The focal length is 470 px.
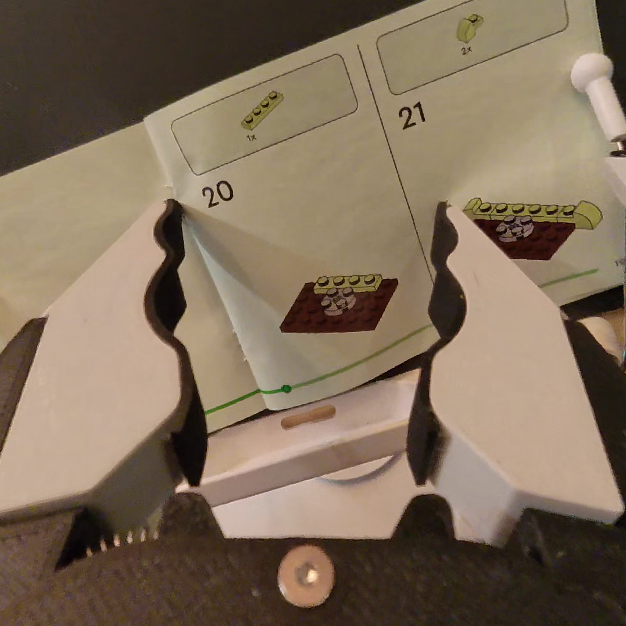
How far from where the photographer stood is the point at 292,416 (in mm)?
167

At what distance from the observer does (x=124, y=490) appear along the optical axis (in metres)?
0.067

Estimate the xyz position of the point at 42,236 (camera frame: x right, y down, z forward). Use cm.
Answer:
(-8.4, -2.5, 14.4)

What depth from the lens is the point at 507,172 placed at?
0.455 feet

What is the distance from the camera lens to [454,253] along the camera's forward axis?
0.358ft

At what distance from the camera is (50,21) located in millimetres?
122

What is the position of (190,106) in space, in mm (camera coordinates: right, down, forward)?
(-35, -61, 130)

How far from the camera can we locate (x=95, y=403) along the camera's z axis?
7.6 cm

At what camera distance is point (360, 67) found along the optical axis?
0.127m

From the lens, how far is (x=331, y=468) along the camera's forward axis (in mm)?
159

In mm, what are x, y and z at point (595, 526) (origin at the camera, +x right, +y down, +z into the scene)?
(35, 26, 62)

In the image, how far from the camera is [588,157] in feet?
0.451
